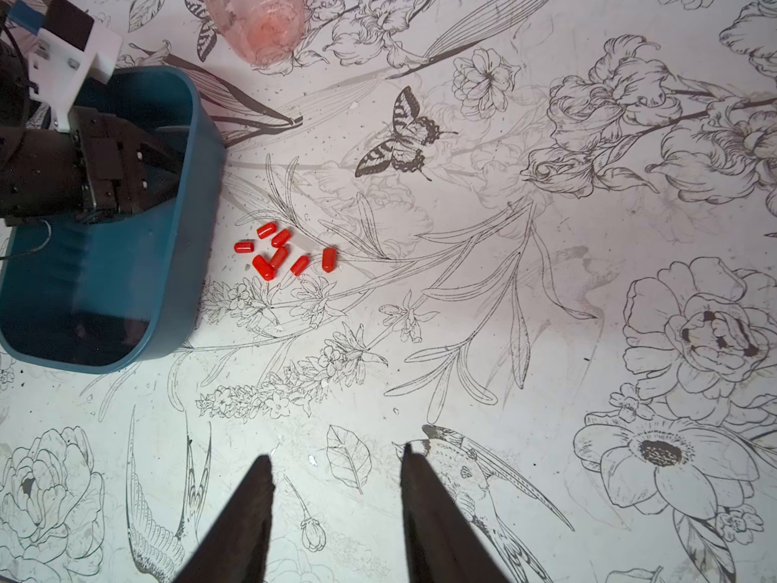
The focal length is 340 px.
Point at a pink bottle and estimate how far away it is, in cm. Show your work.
Pixel: (261, 43)
Endpoints: (216, 24), (304, 24)
Apparent size = 304 - 216 = 88 px
Real size ≈ 8.5 cm
Distance = focal length × real size / apparent size = 340 × 8.5 / 88 = 32.8 cm
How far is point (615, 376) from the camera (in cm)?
23.8
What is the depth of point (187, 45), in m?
0.384
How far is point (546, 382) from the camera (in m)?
0.246
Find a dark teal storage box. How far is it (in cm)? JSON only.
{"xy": [95, 306], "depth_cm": 34.3}
